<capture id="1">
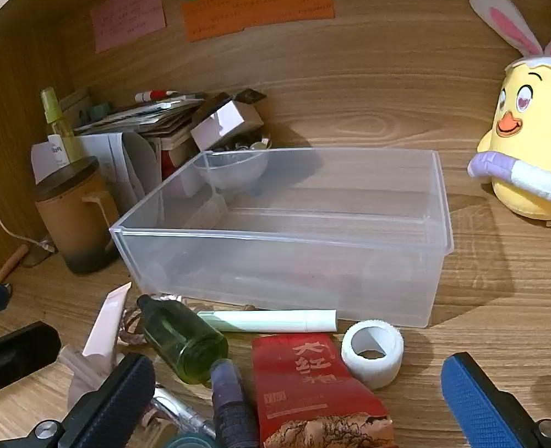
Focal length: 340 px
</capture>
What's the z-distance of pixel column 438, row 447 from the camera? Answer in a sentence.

Pixel column 438, row 447 sits about 14.1 centimeters away.

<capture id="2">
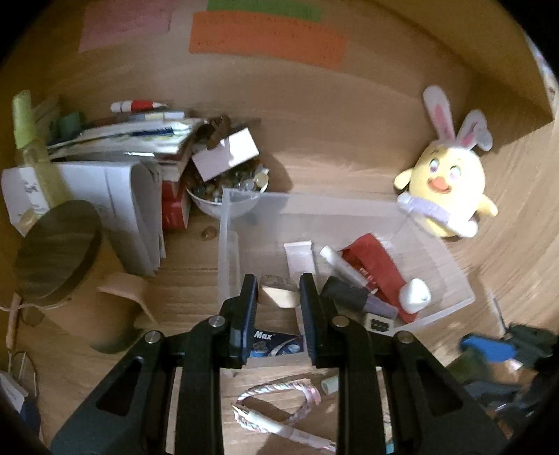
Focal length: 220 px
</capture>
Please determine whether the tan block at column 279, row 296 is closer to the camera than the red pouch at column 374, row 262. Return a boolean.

True

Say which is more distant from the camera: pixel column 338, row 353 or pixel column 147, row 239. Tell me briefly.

Pixel column 147, row 239, I'd say.

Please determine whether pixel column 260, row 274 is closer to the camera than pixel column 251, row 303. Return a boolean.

False

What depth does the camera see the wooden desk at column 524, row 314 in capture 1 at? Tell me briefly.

Roughly 20.1 centimeters.

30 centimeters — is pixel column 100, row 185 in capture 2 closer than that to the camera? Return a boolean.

True

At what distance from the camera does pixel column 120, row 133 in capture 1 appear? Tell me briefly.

35.4 centimeters, roughly.

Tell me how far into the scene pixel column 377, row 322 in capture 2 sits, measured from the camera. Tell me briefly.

Roughly 18.8 centimeters.

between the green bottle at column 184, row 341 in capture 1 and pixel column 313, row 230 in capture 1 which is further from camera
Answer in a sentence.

I think pixel column 313, row 230 in capture 1.

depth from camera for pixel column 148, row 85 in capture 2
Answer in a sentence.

I'd estimate 19.8 centimeters.

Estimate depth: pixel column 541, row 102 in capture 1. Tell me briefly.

About 22.8 centimeters.

